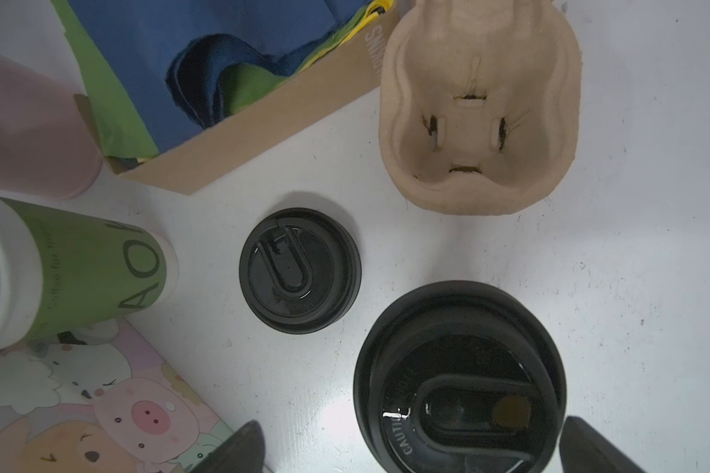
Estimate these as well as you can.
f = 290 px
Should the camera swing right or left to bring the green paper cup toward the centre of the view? left
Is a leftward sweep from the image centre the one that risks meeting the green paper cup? yes
